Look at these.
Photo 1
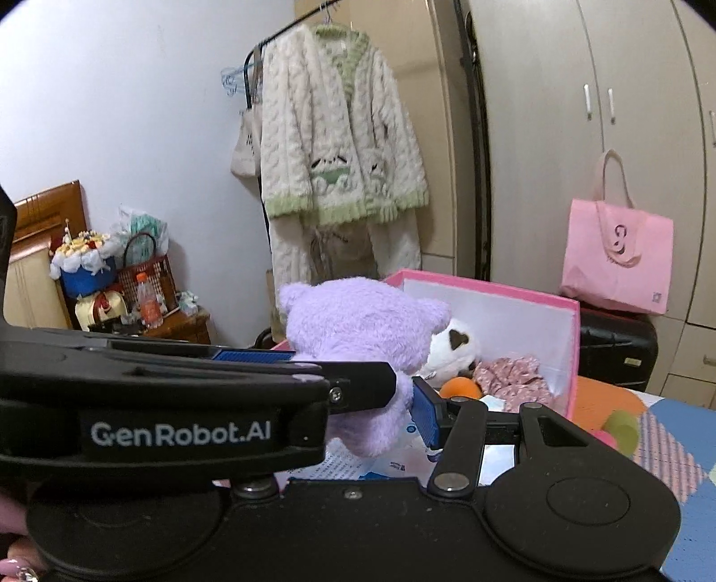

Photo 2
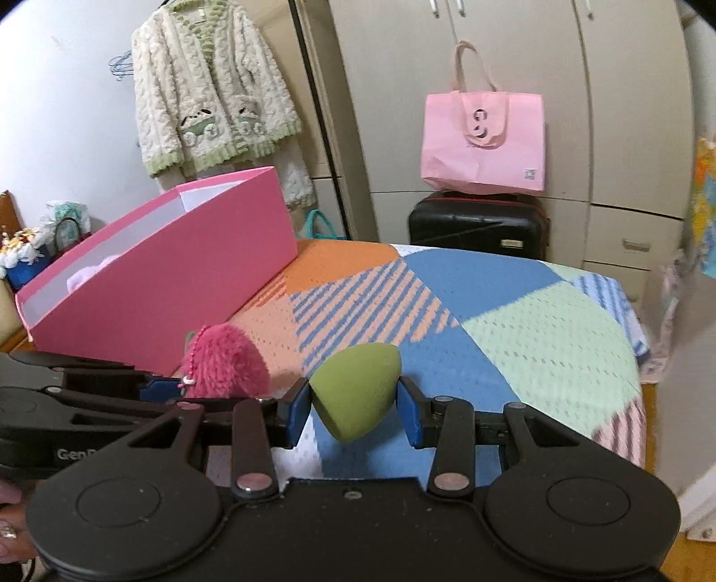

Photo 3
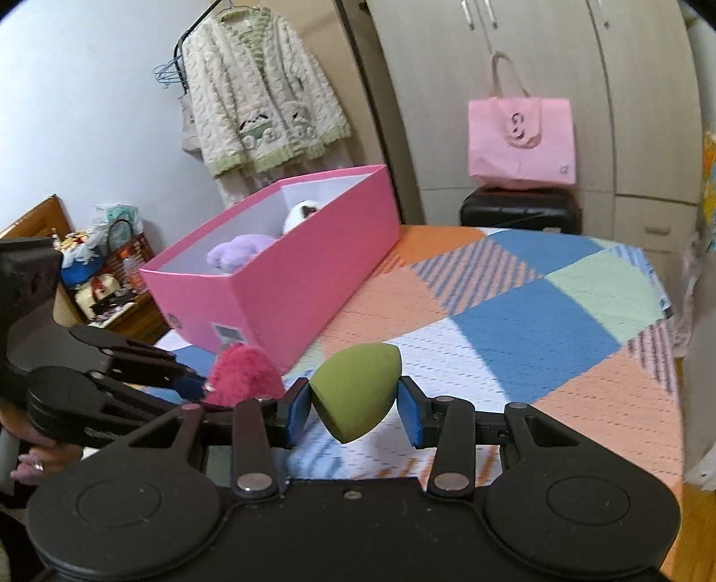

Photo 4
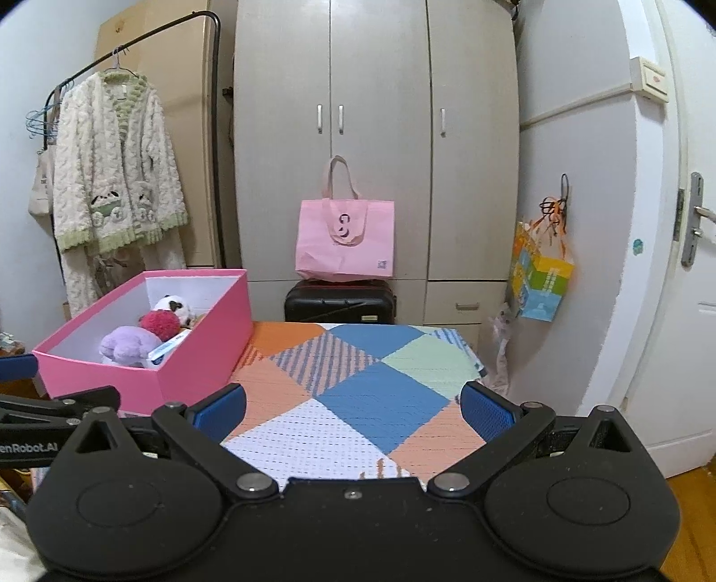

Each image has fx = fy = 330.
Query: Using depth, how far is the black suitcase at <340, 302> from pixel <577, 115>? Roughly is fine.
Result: 0.94 metres.
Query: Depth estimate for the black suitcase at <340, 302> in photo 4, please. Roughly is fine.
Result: 1.05 metres.
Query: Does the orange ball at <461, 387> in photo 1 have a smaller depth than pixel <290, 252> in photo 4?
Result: Yes.
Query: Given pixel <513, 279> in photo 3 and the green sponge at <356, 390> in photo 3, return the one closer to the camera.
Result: The green sponge at <356, 390> in photo 3.
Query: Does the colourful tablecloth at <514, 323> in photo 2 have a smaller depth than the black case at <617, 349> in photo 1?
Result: Yes.
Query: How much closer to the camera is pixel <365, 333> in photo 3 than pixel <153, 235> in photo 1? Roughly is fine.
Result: 0.73 metres.
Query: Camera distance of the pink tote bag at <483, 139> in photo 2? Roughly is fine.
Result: 0.70 metres.
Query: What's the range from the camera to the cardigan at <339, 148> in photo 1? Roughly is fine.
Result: 0.86 metres.
